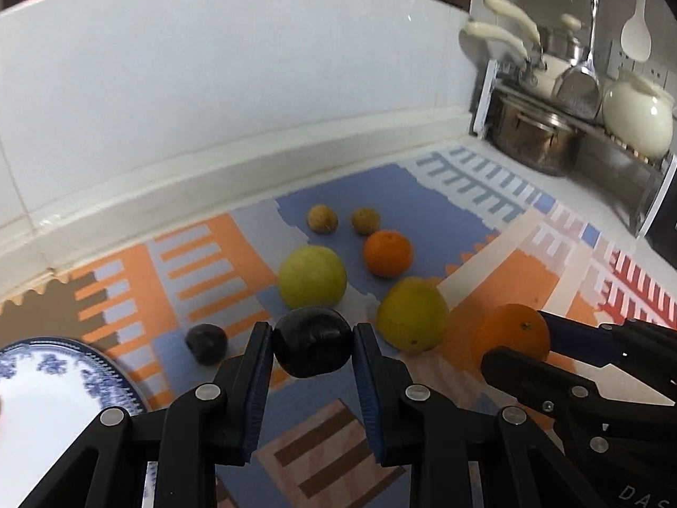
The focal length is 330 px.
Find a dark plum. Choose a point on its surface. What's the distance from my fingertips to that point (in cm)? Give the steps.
Where the fingertips would meet: at (310, 333), depth: about 13.1 cm
Dark plum: at (312, 347), depth: about 11.1 cm
Forward = object depth - fingertip depth = 11.1 - 13.1 = -2.0 cm
Right of the fingertips: about 0.1 cm
Down from the fingertips: about 0.0 cm
Distance = sqrt(forward^2 + right^2 + down^2) = sqrt((-2.0)^2 + 0.1^2 + 0.0^2) = 2.0 cm
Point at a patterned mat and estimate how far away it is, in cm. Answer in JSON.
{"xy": [500, 271], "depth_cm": 27.2}
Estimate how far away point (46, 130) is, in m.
0.189
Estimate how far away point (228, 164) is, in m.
0.315
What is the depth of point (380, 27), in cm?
32.9
